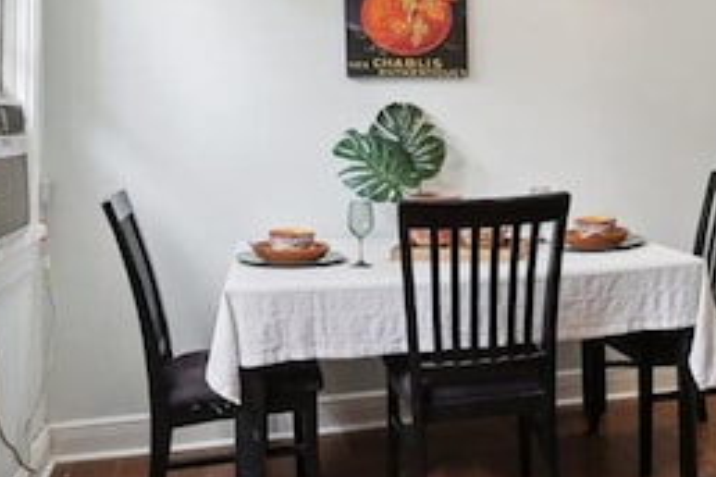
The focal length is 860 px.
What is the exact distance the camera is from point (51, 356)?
11.2 ft

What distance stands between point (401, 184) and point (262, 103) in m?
0.62

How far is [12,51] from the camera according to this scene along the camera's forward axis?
10.2 ft

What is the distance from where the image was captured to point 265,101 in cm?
345

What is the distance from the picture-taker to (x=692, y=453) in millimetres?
2725

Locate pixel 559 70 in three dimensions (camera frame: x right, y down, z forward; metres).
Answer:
(0.86, -0.72, 3.58)

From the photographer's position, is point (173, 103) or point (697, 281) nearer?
point (697, 281)

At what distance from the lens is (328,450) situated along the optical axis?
343 cm

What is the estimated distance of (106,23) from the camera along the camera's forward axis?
3.34 m

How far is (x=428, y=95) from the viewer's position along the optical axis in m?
3.52

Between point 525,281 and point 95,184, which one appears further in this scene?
point 95,184

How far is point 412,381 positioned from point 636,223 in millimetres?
1685

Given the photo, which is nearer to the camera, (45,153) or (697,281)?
(697,281)

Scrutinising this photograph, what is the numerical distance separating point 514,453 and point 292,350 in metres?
1.14

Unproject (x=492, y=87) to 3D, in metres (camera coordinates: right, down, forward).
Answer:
(0.57, -0.63, 3.55)

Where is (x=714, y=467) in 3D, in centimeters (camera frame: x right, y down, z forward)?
(126, 81, 296)

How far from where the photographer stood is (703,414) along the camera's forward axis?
3.41 m

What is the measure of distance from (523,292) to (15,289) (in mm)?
1541

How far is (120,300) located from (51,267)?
0.86ft

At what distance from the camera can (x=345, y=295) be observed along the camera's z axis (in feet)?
8.31

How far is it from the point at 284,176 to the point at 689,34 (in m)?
1.88
